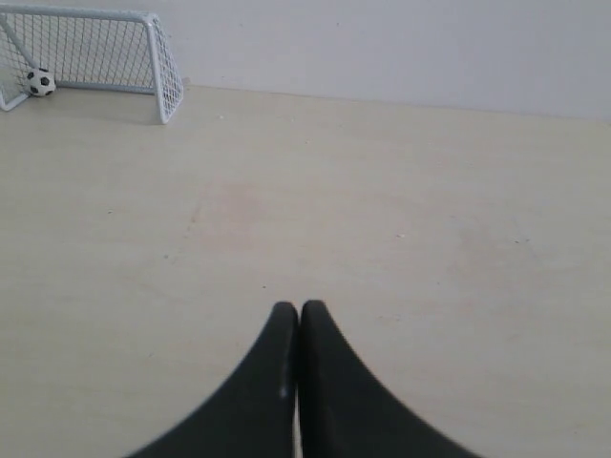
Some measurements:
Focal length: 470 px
**Which sits closer to the camera, the soccer ball @ column 40, row 82 or the surface at column 58, row 327, in this frame?**
surface at column 58, row 327

**Tell me how far it is between the soccer ball @ column 40, row 82 and the goal @ column 95, row 52. [mm] Digits only.**
81

**Has the goal @ column 95, row 52 got more than 500 mm of space between it and the camera? Return a boolean.**
true

**depth from camera for the surface at column 73, row 343
[mm] Digits only.**
312

**How far is the surface at column 200, row 156 from where the picture was taken, in mm? Digits only.**
523

**camera to the surface at column 407, row 314 distance pls
[mm] Digits only.**
347

**How far into the scene is the surface at column 30, row 24, counting from the camera, in mm? Digits only.**
610

**Determine the distance from the surface at column 58, row 327 to the surface at column 73, row 343. [mm] Digits only.**
20

